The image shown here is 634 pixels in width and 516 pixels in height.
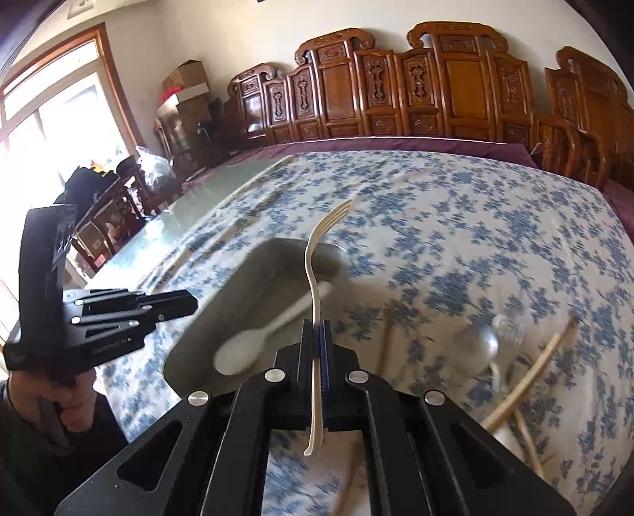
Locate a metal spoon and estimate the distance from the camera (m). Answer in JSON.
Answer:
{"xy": [478, 343], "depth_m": 0.179}

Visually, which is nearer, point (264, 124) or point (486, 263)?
point (486, 263)

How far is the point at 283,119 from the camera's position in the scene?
140.3 cm

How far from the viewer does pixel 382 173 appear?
489 mm

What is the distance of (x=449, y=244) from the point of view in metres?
0.286

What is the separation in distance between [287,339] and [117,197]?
128.8 cm

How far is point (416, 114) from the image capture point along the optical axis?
3.155 ft

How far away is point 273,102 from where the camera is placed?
137.3cm

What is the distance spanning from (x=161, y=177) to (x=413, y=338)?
1985 millimetres

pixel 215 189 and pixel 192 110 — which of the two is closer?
pixel 215 189

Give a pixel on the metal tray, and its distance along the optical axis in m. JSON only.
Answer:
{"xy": [222, 294], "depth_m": 0.257}

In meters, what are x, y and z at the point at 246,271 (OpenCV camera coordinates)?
(-0.083, 0.004, 0.283)

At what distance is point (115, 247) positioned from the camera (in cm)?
100.5

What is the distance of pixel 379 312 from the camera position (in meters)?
0.245

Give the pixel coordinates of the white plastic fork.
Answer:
(313,278)

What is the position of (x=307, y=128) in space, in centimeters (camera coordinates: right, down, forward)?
(-5.0, -86.8, 135.0)

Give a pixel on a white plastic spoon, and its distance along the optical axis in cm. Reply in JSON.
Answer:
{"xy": [254, 341], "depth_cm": 24.4}

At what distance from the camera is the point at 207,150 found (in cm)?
162.0

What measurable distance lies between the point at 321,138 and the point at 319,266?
131.8 cm

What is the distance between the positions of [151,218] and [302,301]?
1329 millimetres

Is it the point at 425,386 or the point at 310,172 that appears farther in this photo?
the point at 310,172
